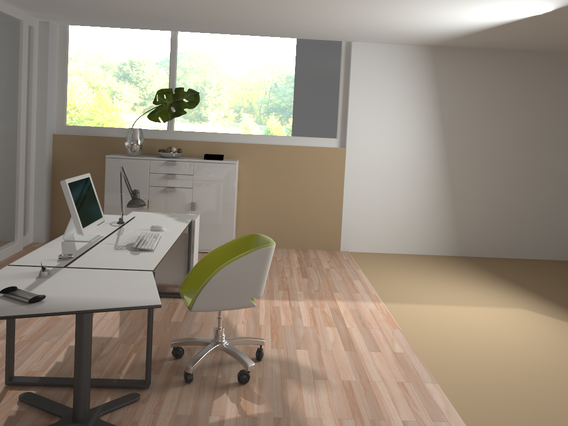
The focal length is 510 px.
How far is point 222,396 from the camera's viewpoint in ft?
9.93

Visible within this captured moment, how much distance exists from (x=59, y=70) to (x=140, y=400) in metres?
4.65

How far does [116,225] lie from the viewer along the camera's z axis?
405 centimetres

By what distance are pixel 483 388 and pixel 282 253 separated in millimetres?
3286

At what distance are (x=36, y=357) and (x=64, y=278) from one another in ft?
3.17

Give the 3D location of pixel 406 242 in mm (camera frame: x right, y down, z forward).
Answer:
(1556, 364, 6566)

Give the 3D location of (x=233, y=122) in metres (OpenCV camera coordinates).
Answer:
(-0.64, -1.14, 6.33)

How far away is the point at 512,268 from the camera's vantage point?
614 centimetres

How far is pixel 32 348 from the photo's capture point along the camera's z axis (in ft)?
11.4

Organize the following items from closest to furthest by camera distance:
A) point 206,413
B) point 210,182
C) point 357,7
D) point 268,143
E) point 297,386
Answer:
point 206,413 → point 297,386 → point 357,7 → point 210,182 → point 268,143

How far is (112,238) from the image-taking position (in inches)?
143

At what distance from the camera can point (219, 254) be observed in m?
3.41

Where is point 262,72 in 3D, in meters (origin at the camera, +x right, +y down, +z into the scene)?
(-0.27, -1.76, 6.23)

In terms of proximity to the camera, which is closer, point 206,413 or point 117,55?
point 206,413

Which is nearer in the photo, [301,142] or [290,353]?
[290,353]

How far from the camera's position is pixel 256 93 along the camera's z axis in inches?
247

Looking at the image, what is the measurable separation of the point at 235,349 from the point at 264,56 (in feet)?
13.3

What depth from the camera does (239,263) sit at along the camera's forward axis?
3.13 metres

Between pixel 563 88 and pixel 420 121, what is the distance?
1.87 metres

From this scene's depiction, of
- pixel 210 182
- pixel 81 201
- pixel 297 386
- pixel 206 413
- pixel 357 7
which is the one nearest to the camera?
pixel 206 413

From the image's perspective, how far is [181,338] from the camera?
342cm

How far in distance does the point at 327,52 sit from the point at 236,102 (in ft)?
4.26
